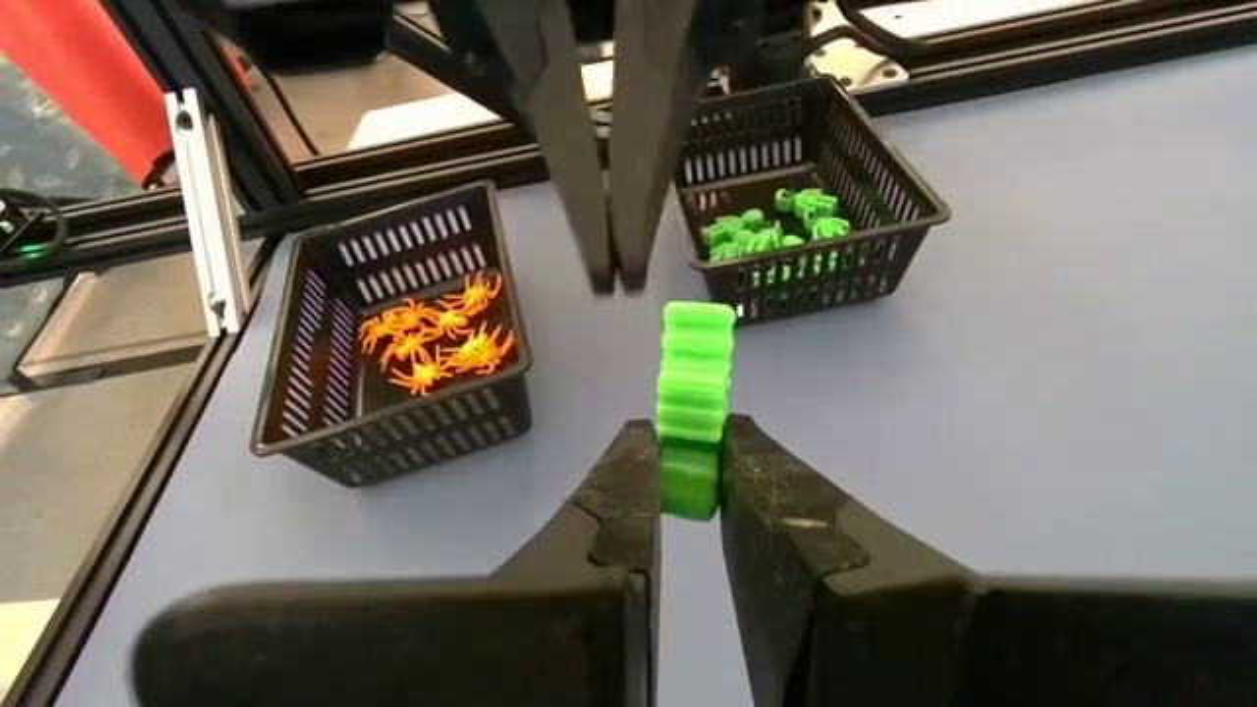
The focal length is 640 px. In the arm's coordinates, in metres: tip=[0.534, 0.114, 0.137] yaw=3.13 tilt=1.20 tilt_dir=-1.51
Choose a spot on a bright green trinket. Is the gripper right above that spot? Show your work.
Bright green trinket: at (696, 364)
Going straight down, the gripper lands at: (687, 457)
Error right in the image ≈ 0.004 m
Error up in the image ≈ 0.004 m
Image right, in the arm's axes = (cos(yaw), sin(yaw)) = (cos(3.13), sin(3.13)) = (-1.000, 0.012)
Image up, in the arm's axes = (-sin(yaw), cos(yaw)) = (-0.012, -1.000)
Move = error right × image right + error up × image up = 0.004 × (-1.000, 0.012) + 0.004 × (-0.012, -1.000) = (-0.004, -0.004) m
New position = tip + move = (0.534, 0.114) + (-0.004, -0.004) = (0.530, 0.110) m
Distance to move = √((-0.004)² + (-0.004)²) = 0.006 m
Lined up (within 0.02 m)? 0.006 < 0.02, so yes
